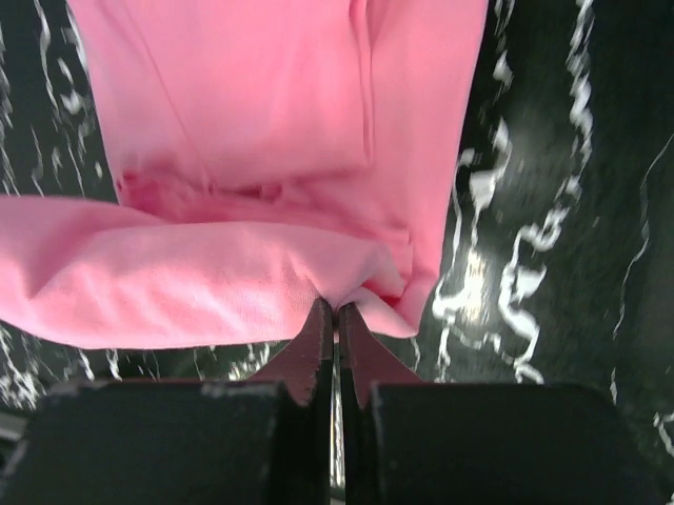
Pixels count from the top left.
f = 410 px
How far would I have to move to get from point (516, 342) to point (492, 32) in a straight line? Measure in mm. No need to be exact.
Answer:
Just about 177 millimeters.
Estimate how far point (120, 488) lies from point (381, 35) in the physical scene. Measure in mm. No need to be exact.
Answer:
Just about 223 millimeters.
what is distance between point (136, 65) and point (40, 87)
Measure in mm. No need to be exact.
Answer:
Roughly 94 millimeters in a straight line.
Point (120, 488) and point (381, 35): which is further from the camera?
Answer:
Point (381, 35) is farther.
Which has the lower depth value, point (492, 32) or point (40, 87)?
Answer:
The closer one is point (492, 32).
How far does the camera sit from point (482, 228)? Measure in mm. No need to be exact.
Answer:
Somewhere near 238 millimeters.
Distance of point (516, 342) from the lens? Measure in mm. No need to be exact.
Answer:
About 255 millimeters.
